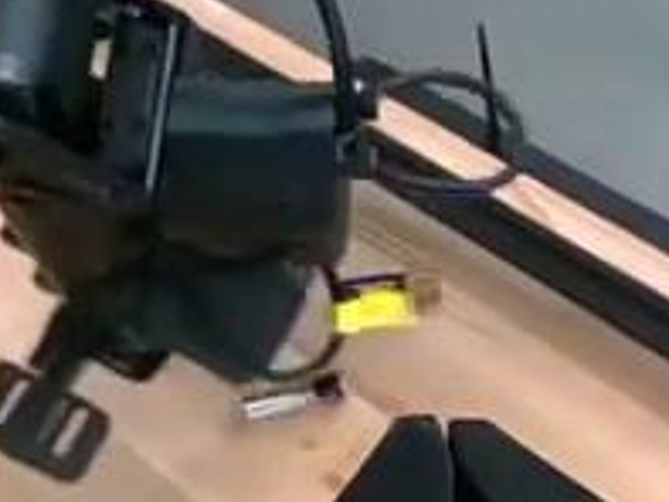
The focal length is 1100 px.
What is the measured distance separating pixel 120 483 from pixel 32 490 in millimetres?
47

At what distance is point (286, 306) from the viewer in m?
0.442

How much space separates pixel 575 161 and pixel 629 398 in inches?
42.40

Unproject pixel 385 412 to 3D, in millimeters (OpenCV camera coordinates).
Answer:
(25, 77, 527)

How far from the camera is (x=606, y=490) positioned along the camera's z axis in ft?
1.600

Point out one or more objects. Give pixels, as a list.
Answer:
- battery [276, 398]

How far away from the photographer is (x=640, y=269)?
514 millimetres

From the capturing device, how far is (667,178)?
149.7 cm

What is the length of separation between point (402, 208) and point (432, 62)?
1131 mm

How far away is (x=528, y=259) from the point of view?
21.15 inches

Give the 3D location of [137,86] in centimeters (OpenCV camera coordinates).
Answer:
(-6.4, -5.3, 36.1)

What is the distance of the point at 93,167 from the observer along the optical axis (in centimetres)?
34.6

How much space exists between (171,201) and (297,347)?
0.622ft

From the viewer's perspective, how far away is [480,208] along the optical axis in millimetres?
551

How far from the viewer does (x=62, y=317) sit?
477 millimetres
